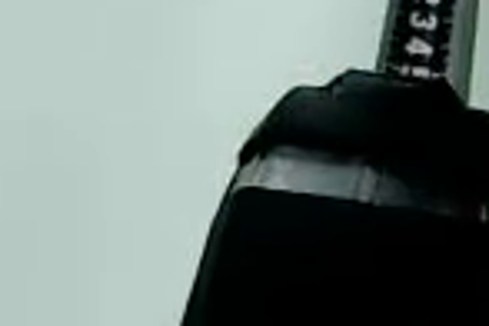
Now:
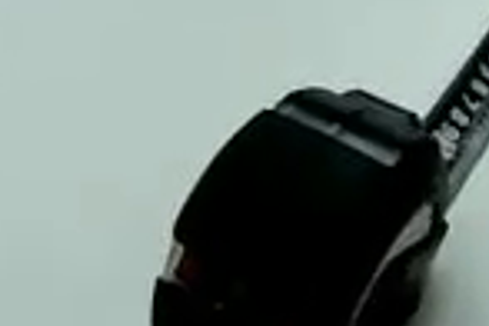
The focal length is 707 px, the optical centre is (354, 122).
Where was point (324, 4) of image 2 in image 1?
out of view
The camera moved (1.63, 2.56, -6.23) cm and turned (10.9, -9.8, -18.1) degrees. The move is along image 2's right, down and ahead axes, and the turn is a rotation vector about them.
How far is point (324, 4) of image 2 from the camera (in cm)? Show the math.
Same point in image 1: out of view, so can't triangulate
Depth ~ 33.3 cm
